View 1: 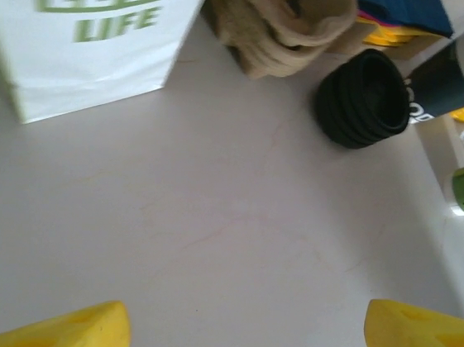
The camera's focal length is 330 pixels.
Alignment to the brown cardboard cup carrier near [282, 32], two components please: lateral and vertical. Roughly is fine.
1 inch to the right / 3 inches up.
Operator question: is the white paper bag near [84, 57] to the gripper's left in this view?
Yes.
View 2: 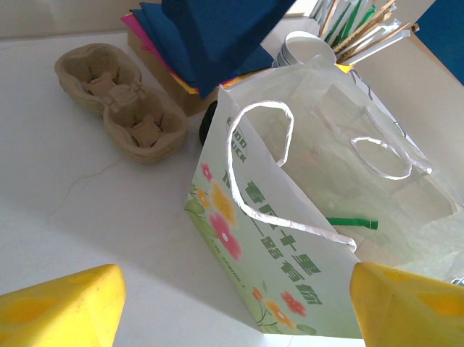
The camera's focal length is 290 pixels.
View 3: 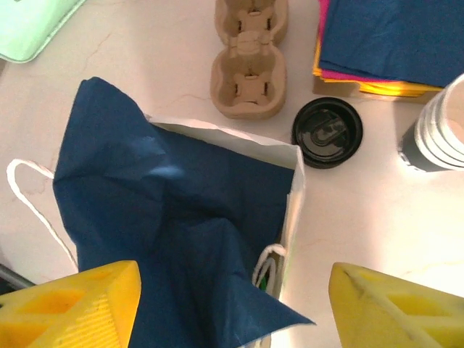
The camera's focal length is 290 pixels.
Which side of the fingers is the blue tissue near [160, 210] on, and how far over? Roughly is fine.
2 inches to the left.
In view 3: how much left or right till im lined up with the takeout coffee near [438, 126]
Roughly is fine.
8 inches to the right.
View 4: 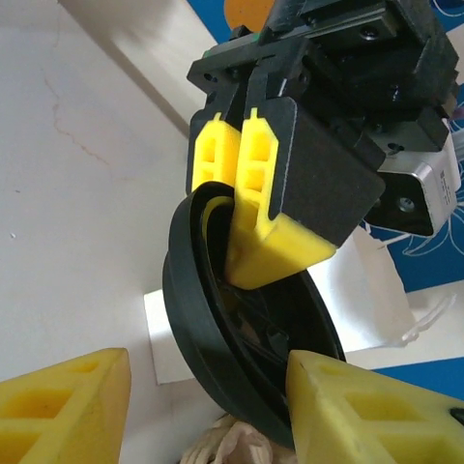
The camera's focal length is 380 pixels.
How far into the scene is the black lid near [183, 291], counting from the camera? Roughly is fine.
About 4 inches.
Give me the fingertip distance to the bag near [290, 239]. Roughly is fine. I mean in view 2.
About 5 inches.
